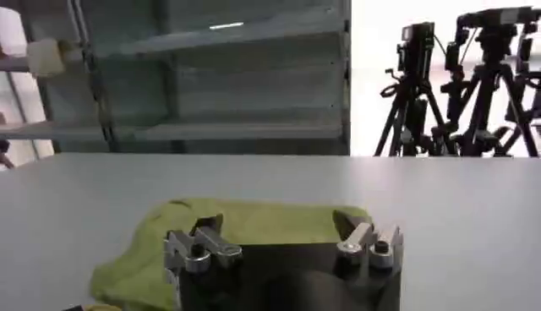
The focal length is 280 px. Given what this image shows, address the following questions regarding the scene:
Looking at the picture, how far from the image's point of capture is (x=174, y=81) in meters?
1.500

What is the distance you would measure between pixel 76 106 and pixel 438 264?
2.060 m

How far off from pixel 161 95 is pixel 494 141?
59.31 inches

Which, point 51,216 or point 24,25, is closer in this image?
point 51,216

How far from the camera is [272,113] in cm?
131.8

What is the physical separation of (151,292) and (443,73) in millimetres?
1405

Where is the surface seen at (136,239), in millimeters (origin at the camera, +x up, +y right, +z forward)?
(-89, -156, 317)

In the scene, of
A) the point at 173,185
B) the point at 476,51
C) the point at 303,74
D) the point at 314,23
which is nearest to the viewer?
the point at 173,185

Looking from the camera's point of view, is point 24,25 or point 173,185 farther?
point 24,25

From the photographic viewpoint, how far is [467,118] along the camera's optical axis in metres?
1.057

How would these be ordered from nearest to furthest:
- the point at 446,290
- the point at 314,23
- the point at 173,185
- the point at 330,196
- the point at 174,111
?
1. the point at 446,290
2. the point at 330,196
3. the point at 173,185
4. the point at 314,23
5. the point at 174,111

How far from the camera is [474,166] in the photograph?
1.506 ft

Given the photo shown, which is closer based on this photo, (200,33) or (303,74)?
(200,33)

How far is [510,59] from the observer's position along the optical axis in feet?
3.473

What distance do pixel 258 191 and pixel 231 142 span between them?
1.067 m

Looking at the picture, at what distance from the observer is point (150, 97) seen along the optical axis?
136.2 centimetres

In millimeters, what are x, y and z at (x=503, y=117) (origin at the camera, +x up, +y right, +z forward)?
(176, 942, 1136)

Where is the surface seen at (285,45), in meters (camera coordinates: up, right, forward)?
(0.538, 0.053, 1.301)

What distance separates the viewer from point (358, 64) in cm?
128.1

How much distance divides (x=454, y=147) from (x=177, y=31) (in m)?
1.391

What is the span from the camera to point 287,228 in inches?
13.09

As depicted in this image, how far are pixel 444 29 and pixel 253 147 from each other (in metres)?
1.049

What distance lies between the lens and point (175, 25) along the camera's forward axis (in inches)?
56.26
